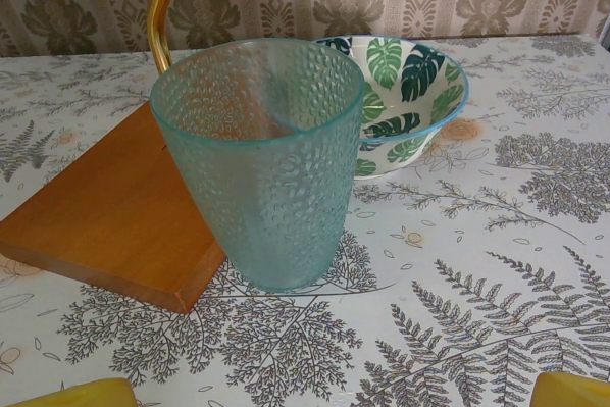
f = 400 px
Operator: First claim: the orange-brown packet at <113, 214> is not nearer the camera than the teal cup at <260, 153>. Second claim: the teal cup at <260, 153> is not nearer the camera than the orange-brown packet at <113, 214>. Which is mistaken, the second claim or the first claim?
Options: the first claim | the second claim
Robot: the second claim
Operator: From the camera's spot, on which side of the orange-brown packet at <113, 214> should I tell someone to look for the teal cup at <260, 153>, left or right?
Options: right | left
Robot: right
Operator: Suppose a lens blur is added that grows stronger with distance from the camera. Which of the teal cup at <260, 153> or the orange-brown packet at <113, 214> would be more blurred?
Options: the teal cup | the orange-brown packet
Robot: the orange-brown packet
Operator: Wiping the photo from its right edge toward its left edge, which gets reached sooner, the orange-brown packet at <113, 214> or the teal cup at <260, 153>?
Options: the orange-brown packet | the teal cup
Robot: the teal cup
